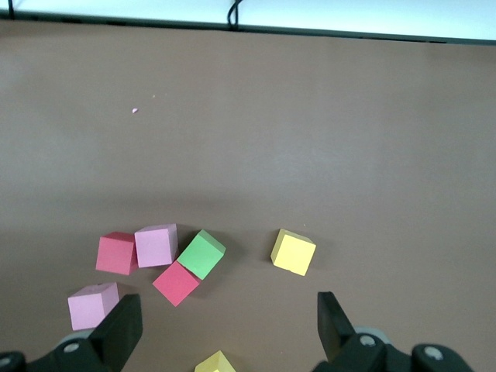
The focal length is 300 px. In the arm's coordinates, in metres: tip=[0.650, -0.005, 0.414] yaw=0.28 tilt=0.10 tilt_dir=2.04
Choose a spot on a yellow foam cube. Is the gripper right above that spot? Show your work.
Yellow foam cube: pixel (291, 255)
Where the gripper would land: (246, 214)
Error right in the image ≈ 0.078 m
Error up in the image ≈ -0.066 m
Image right, in the arm's axes = (cos(yaw), sin(yaw)) = (cos(0.28), sin(0.28)) = (0.961, 0.276)
Image up, in the arm's axes = (-sin(yaw), cos(yaw)) = (-0.276, 0.961)
Move = error right * image right + error up * image up = 0.078 * (0.961, 0.276) + (-0.066) * (-0.276, 0.961) = (0.093, -0.042) m
Goal = tip + move = (0.650, -0.005) + (0.093, -0.042) = (0.743, -0.047) m
Length of the move = sqrt(0.093^2 + (-0.042)^2) = 0.102 m
Lined up (within 0.02 m)? 0.102 >= 0.02, so no
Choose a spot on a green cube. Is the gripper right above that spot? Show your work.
Green cube: pixel (204, 252)
Where the gripper would land: (246, 214)
Error right in the image ≈ -0.073 m
Error up in the image ≈ -0.060 m
Image right, in the arm's axes = (cos(yaw), sin(yaw)) = (cos(0.28), sin(0.28)) = (0.961, 0.276)
Image up, in the arm's axes = (-sin(yaw), cos(yaw)) = (-0.276, 0.961)
Move = error right * image right + error up * image up = -0.073 * (0.961, 0.276) + (-0.060) * (-0.276, 0.961) = (-0.054, -0.078) m
Goal = tip + move = (0.650, -0.005) + (-0.054, -0.078) = (0.596, -0.083) m
Length of the move = sqrt((-0.054)^2 + (-0.078)^2) = 0.095 m
Lined up (within 0.02 m)? 0.095 >= 0.02, so no
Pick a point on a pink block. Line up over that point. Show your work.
Pink block: pixel (176, 283)
Where the gripper would land: (246, 214)
Error right in the image ≈ -0.124 m
Error up in the image ≈ -0.113 m
Image right, in the arm's axes = (cos(yaw), sin(yaw)) = (cos(0.28), sin(0.28)) = (0.961, 0.276)
Image up, in the arm's axes = (-sin(yaw), cos(yaw)) = (-0.276, 0.961)
Move = error right * image right + error up * image up = -0.124 * (0.961, 0.276) + (-0.113) * (-0.276, 0.961) = (-0.088, -0.143) m
Goal = tip + move = (0.650, -0.005) + (-0.088, -0.143) = (0.562, -0.148) m
Length of the move = sqrt((-0.088)^2 + (-0.143)^2) = 0.168 m
Already lined up (within 0.02 m)? 0.168 >= 0.02, so no
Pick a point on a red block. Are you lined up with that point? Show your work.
Red block: pixel (118, 259)
Where the gripper would land: (246, 214)
Error right in the image ≈ -0.226 m
Error up in the image ≈ -0.070 m
Image right, in the arm's axes = (cos(yaw), sin(yaw)) = (cos(0.28), sin(0.28)) = (0.961, 0.276)
Image up, in the arm's axes = (-sin(yaw), cos(yaw)) = (-0.276, 0.961)
Move = error right * image right + error up * image up = -0.226 * (0.961, 0.276) + (-0.070) * (-0.276, 0.961) = (-0.198, -0.130) m
Goal = tip + move = (0.650, -0.005) + (-0.198, -0.130) = (0.452, -0.135) m
Length of the move = sqrt((-0.198)^2 + (-0.130)^2) = 0.237 m
Lined up (within 0.02 m)? 0.237 >= 0.02, so no
